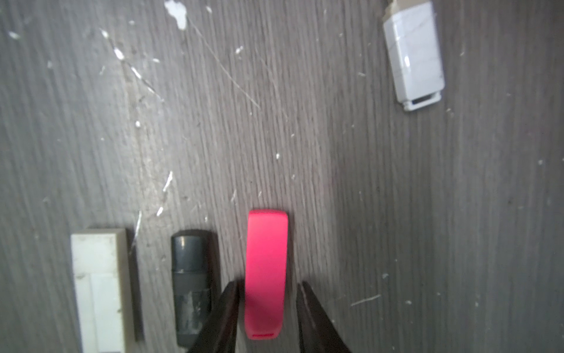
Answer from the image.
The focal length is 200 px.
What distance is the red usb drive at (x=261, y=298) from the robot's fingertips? About 1.3 cm
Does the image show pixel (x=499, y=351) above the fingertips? No
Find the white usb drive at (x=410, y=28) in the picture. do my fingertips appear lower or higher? Lower
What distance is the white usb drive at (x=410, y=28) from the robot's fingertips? About 12.3 cm
